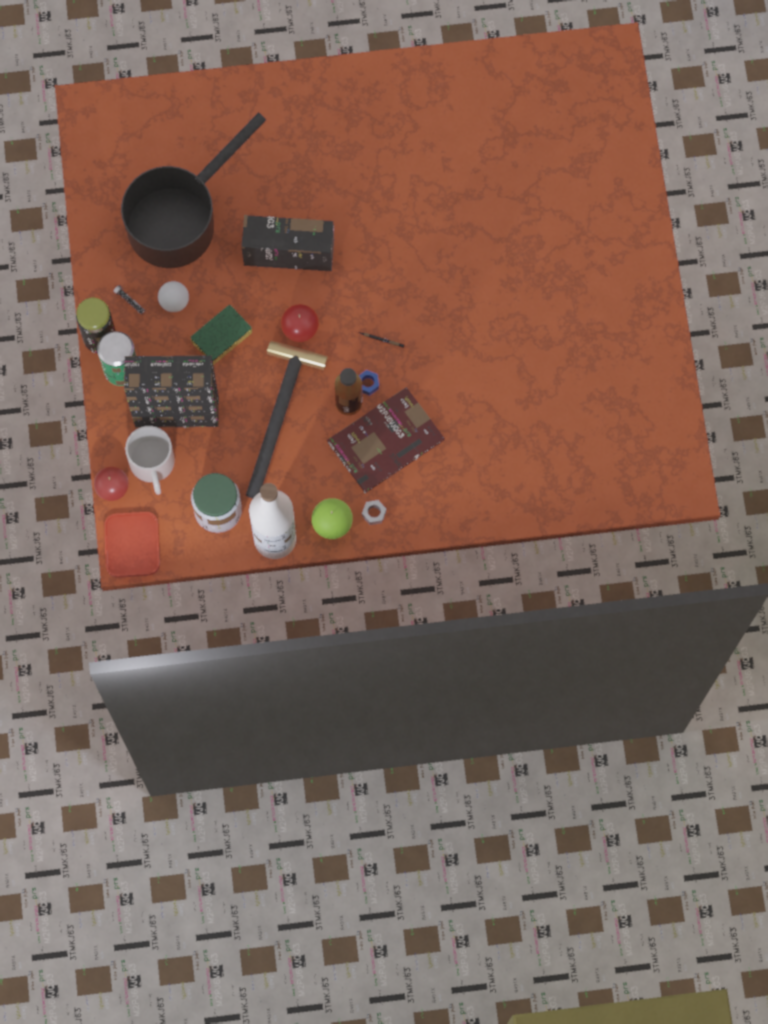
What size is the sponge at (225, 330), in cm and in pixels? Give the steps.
Physical size: about 10.2 cm
Endpoints: (200, 351), (242, 317)
Apparent size = sqrt((242 - 200)^2 + (351 - 317)^2) = 54 px
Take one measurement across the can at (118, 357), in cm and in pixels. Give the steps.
Physical size: about 6.3 cm
Endpoints: (101, 362), (135, 354)
Apparent size = sqrt((135 - 101)^2 + (362 - 354)^2) = 35 px
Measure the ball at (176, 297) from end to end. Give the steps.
Physical size: about 5.6 cm
Endpoints: (158, 297), (188, 297)
Apparent size = 188 - 158 = 30 px
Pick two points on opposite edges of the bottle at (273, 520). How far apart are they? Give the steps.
Physical size: about 7.3 cm
Endpoints: (251, 523), (293, 518)
Apparent size = sqrt((293 - 251)^2 + (523 - 518)^2) = 42 px
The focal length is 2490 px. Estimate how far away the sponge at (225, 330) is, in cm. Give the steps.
Depth = focal length * physical size / apparent size = 2490 * 10.2 / 54 = 470.3 cm
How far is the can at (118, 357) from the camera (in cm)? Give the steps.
Depth = focal length * physical size / apparent size = 2490 * 6.3 / 35 = 448.2 cm
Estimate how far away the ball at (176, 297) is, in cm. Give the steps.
Depth = focal length * physical size / apparent size = 2490 * 5.6 / 30 = 464.8 cm
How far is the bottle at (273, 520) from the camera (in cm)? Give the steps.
Depth = focal length * physical size / apparent size = 2490 * 7.3 / 42 = 432.8 cm
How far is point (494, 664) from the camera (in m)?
4.493
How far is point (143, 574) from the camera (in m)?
4.505
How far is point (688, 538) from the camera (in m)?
5.507
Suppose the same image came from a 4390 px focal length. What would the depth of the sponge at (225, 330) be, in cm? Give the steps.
Depth = focal length * physical size / apparent size = 4390 * 10.2 / 54 = 829.2 cm
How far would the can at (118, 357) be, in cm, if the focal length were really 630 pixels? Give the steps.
Depth = focal length * physical size / apparent size = 630 * 6.3 / 35 = 113.4 cm
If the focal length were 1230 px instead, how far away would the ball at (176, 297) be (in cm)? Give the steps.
Depth = focal length * physical size / apparent size = 1230 * 5.6 / 30 = 229.6 cm
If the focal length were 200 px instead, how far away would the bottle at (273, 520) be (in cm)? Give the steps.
Depth = focal length * physical size / apparent size = 200 * 7.3 / 42 = 34.8 cm
